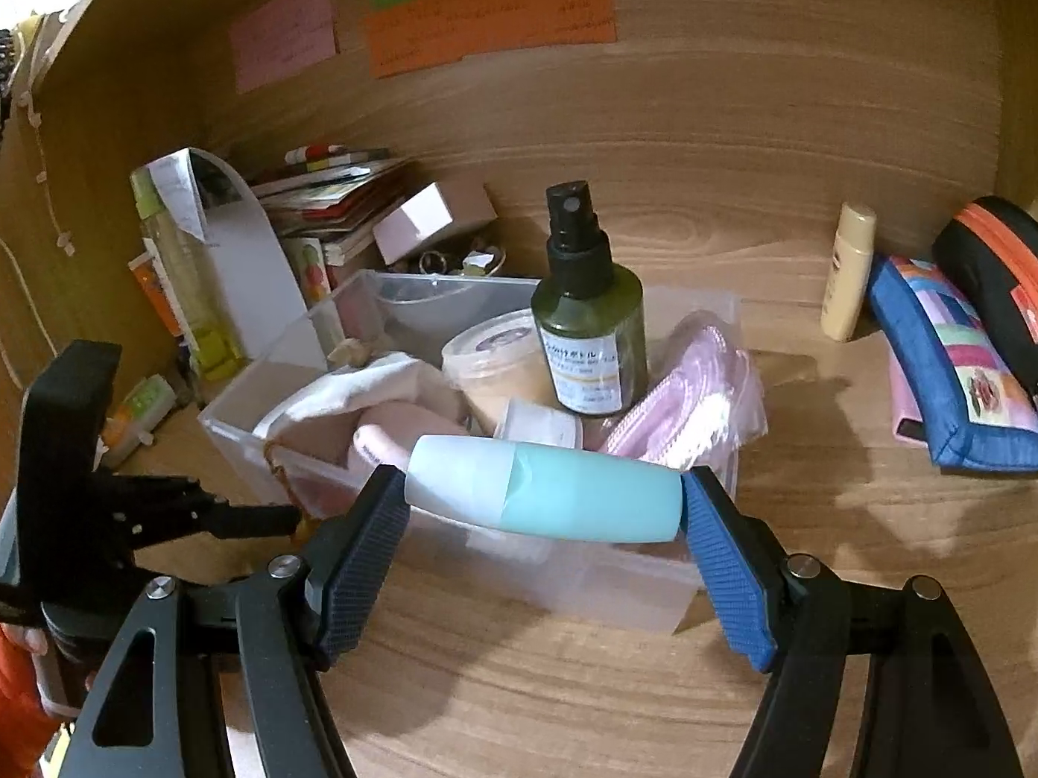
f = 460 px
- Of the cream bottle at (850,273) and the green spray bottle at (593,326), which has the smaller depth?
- The green spray bottle
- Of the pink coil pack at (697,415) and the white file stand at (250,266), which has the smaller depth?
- The pink coil pack
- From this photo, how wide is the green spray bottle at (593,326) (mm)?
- Around 40 mm
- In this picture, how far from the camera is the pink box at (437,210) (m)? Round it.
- Around 0.31 m
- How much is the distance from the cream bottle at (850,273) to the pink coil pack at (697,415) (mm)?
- Around 215 mm
